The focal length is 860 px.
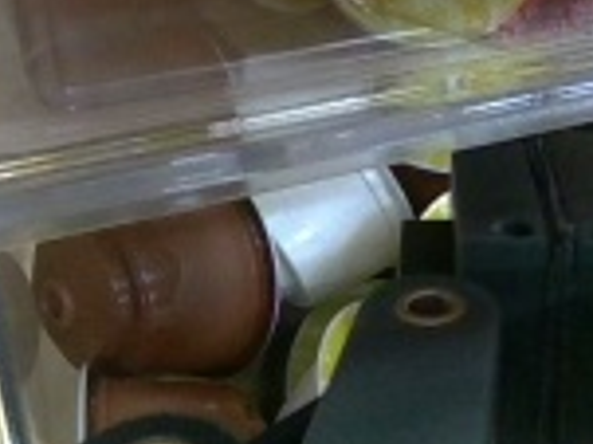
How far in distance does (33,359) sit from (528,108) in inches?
4.27

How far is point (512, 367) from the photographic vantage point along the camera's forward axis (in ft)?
0.284

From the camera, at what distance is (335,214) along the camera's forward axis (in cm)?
18.6

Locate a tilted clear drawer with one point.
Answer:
(418, 88)

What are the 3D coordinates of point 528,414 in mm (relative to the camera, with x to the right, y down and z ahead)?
(24, 20, 87)

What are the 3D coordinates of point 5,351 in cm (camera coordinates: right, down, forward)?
(-4.8, 2.2, 15.7)

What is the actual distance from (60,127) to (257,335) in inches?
2.74

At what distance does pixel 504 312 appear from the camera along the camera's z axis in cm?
8.6

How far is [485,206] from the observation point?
0.090 m

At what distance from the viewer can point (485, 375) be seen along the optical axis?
0.220 ft

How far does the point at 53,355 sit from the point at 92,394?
19mm

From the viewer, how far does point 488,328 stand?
7.3cm

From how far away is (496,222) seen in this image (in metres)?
0.087

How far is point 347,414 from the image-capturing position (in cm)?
6.5

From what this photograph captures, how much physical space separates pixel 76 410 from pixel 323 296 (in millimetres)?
56
